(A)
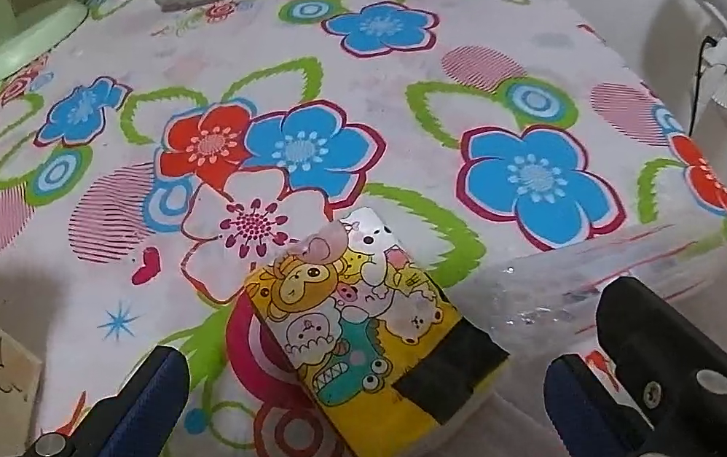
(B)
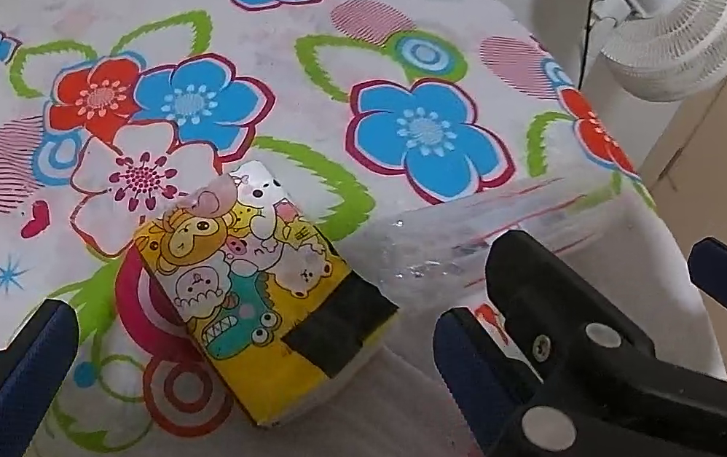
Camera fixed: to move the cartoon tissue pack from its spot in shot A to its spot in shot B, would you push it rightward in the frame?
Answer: no
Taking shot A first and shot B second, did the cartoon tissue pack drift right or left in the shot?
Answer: left
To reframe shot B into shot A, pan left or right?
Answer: left
